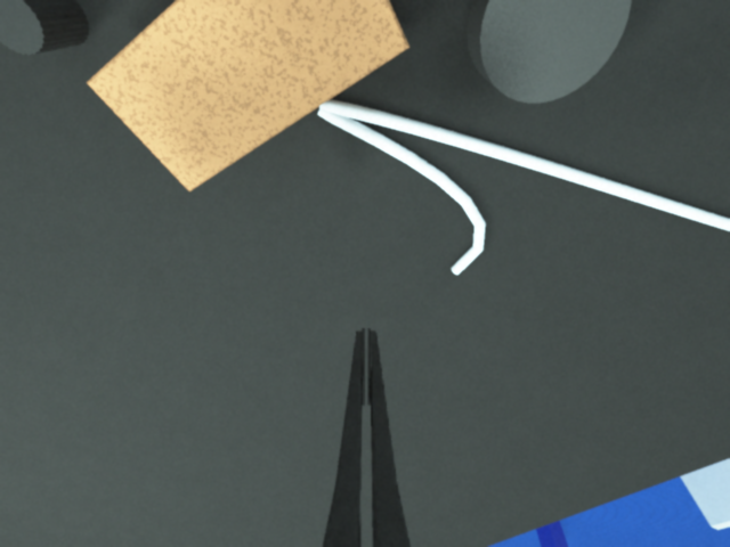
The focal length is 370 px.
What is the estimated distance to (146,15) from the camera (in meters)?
0.163

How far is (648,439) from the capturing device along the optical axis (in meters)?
0.367

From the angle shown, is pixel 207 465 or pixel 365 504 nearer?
pixel 207 465

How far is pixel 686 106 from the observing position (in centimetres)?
18.0

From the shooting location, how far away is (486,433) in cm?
36.8

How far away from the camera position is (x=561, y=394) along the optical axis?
325 mm

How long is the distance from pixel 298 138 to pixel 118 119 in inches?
3.64

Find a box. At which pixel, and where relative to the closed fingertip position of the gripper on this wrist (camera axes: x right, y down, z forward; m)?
(240,73), offset (-0.044, -0.094, -0.001)

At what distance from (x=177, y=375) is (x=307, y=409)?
0.119 meters

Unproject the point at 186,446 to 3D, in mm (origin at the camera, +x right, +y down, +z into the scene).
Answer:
(-193, 187, 400)

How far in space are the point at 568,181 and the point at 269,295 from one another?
0.200m

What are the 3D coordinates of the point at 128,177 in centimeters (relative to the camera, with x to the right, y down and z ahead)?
(-13.4, -5.5, 21.0)

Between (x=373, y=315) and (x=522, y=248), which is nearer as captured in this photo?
(x=522, y=248)

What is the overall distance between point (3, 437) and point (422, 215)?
504mm

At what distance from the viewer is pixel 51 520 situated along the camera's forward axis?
548mm

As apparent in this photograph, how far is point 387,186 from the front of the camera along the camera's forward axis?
209 millimetres

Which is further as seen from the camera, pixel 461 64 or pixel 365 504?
pixel 365 504

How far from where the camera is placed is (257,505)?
0.494 m

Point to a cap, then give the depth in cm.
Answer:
(543, 43), 14.3 cm
